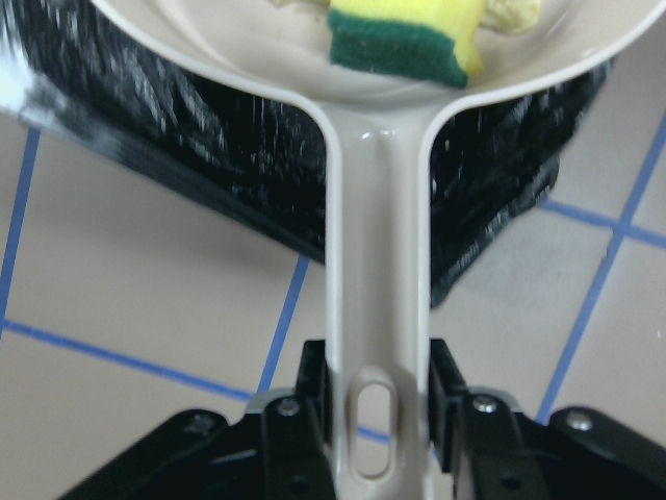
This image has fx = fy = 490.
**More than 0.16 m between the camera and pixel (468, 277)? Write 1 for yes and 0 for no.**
1

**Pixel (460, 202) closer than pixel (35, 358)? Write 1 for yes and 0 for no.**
1

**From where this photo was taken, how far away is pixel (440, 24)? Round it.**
0.18 m.

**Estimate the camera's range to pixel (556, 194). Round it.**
0.37 m.

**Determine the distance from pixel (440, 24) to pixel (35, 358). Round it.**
0.39 m.

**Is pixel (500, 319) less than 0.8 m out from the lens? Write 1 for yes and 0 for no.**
1

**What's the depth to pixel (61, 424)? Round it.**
0.39 m.

